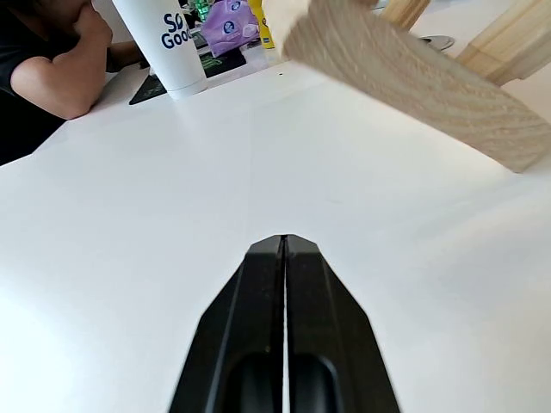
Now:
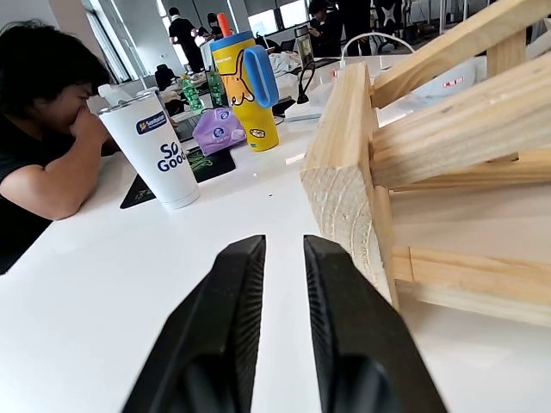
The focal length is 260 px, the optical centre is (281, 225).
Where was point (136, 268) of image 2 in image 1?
[143, 140]
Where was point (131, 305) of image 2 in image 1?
[139, 162]
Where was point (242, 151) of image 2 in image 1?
[254, 50]
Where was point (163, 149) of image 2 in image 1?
[166, 19]
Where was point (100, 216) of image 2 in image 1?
[109, 111]
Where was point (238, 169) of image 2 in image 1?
[249, 63]
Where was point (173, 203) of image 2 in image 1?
[180, 91]
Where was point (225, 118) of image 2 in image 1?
[237, 9]
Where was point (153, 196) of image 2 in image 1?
[161, 92]
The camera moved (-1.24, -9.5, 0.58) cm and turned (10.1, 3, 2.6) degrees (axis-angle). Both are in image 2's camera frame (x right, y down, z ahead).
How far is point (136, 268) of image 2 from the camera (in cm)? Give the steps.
Same point in image 1: (143, 140)
Lens distortion: small
With the camera's turn undone = (143, 140) rotated by (-10.1, -3, -2.6) degrees = (128, 193)
Disparity in y = 193 - 268 = -75 px
Pixels from centre = 193 - 225 = -32 px
Depth = (focal length * move down - pixels from centre * move ahead) / disparity = (260 * (-9.5) - (-32) * 0.58) / (-75) = (-2470 - (-18.56)) / (-75) = -2451.44 / (-75) = 32.7 cm
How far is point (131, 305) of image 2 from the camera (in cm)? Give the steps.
Same point in image 1: (139, 162)
Lens distortion: small
With the camera's turn undone = (139, 162) rotated by (-10.1, -3, -2.6) degrees = (123, 215)
Disparity in y = 215 - 305 = -90 px
Pixels from centre = 215 - 225 = -10 px
Depth = (focal length * move down - pixels from centre * move ahead) / disparity = (260 * (-9.5) - (-10) * 0.58) / (-90) = (-2470 - (-5.8)) / (-90) = -2464.2 / (-90) = 27.4 cm
